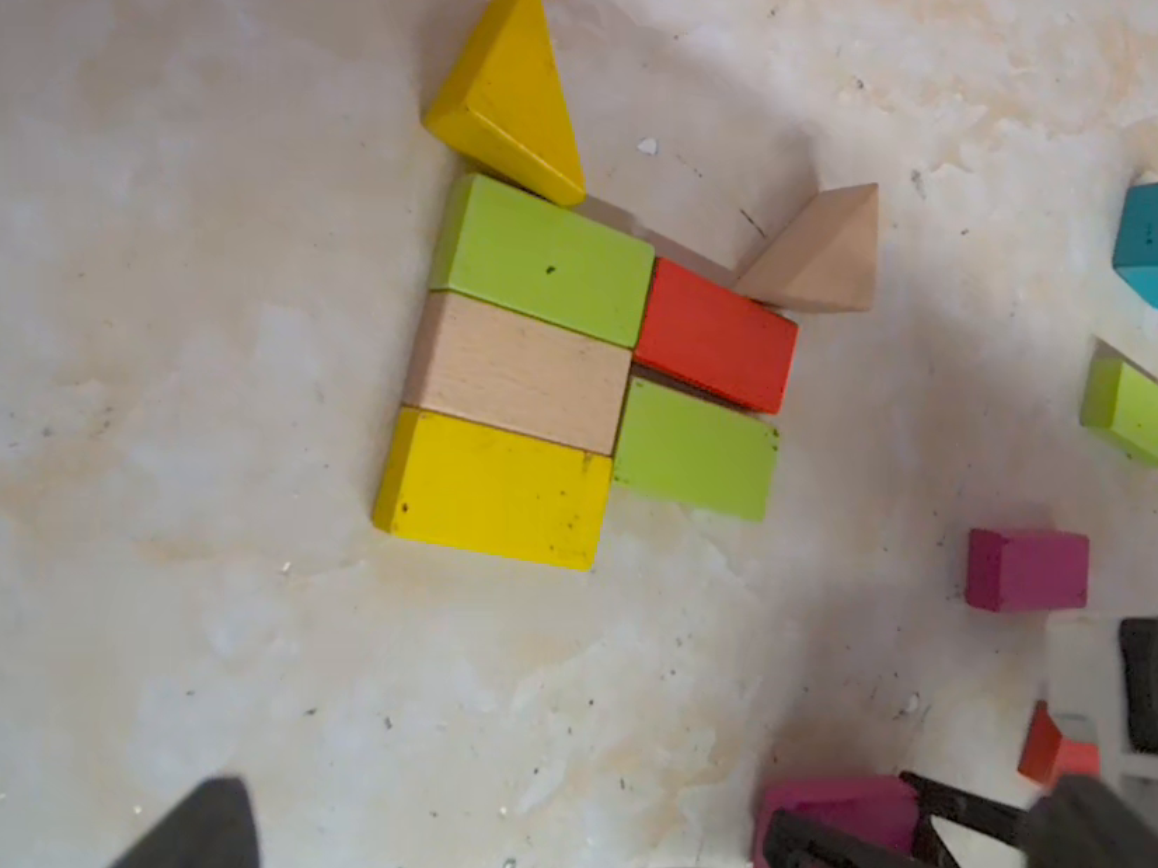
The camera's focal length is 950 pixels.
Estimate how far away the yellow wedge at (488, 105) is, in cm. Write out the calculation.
Real span ≈ 3.8 cm
Edges: (422, 121), (563, 88)
Span in pixels = √((563 - 422)² + (121 - 88)²) = 145 px
Distance from the camera = focal length · real span / span in pixels = 950 · 3.8 / 145 = 24.9 cm
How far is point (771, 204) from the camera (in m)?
0.33
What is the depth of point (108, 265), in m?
0.21
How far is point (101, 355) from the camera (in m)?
0.21
